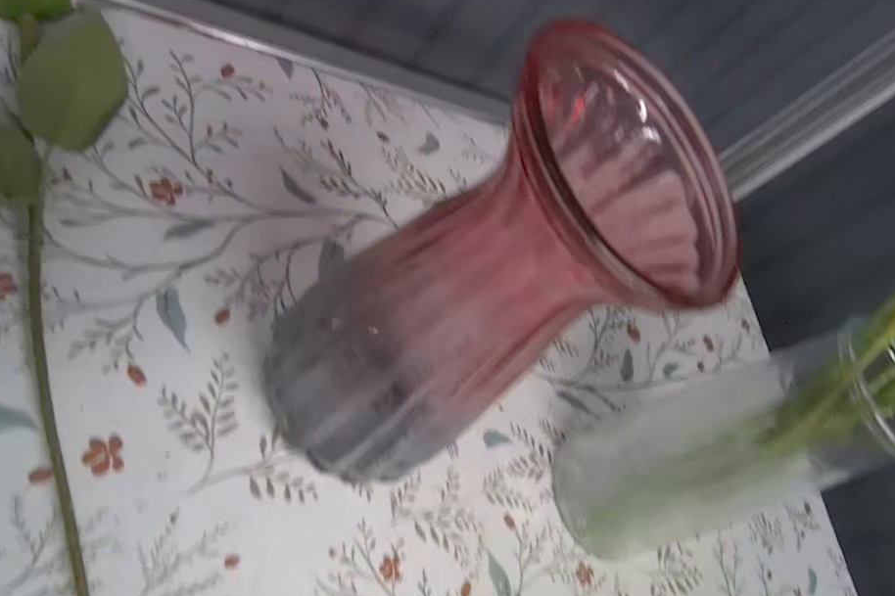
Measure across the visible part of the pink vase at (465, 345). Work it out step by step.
Actual size ≈ 22.1 cm
Edges: (344, 479), (686, 105)
Size in pixels = √((686 − 344)² + (479 − 105)²) = 507 px
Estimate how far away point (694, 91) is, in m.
0.644
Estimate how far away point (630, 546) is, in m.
0.414
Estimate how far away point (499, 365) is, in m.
0.262
